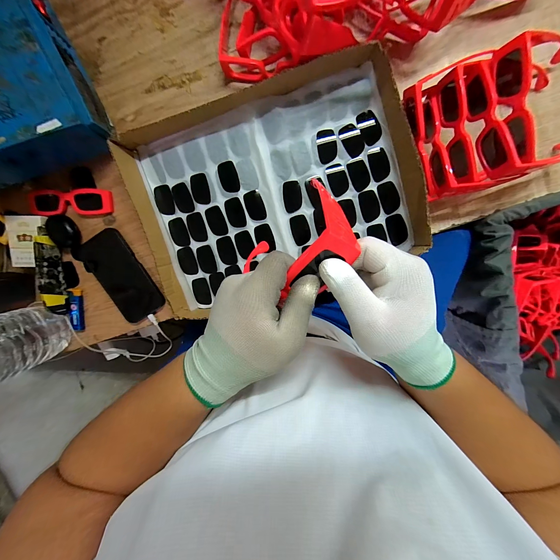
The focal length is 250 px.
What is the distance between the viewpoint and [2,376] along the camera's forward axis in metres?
0.37

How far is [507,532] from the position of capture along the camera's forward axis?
0.530ft

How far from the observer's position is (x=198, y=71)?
39.7 cm

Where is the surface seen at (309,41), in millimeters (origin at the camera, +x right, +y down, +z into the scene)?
(36, -292, 303)

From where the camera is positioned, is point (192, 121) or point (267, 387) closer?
point (267, 387)

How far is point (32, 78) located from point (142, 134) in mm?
135

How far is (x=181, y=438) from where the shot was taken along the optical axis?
0.740 feet

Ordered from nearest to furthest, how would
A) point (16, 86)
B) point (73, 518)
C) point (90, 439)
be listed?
point (73, 518) → point (90, 439) → point (16, 86)

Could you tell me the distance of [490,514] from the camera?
170 mm

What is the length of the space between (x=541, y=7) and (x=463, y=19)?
10.4 centimetres

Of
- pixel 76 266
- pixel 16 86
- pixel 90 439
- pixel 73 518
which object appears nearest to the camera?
pixel 73 518

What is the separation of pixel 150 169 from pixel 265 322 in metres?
0.38

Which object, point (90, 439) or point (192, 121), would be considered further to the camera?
point (192, 121)

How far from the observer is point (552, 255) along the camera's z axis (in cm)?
60.0

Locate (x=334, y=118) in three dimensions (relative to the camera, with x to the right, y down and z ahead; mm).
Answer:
(86, -253, 388)

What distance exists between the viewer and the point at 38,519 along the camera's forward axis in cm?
19.7

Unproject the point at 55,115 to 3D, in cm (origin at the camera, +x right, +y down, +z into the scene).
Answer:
(-29.8, -21.9, 32.8)

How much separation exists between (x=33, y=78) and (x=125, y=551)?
514mm

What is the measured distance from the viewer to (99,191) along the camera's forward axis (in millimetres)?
430

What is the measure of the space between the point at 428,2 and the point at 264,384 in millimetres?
573

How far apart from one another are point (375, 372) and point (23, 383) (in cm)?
69.3

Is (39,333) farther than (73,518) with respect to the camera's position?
Yes

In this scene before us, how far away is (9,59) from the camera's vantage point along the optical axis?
0.32 metres
